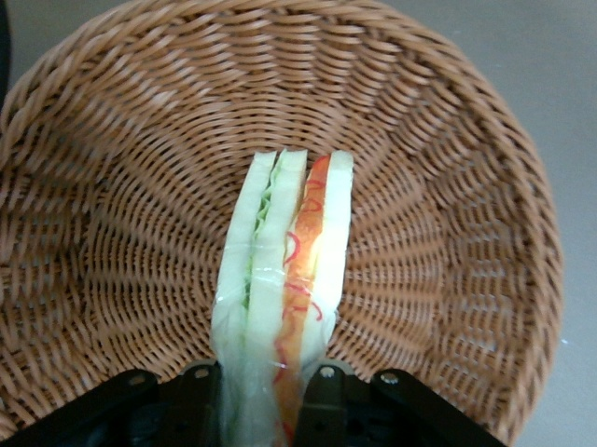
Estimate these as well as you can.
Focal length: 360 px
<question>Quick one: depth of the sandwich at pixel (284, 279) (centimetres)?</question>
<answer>13 cm, roughly.</answer>
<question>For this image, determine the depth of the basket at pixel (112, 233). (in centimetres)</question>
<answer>21 cm from the camera.</answer>
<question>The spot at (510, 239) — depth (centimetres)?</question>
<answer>Somewhere near 18 cm.</answer>
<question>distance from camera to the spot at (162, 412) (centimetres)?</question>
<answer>It's 10 cm away.</answer>
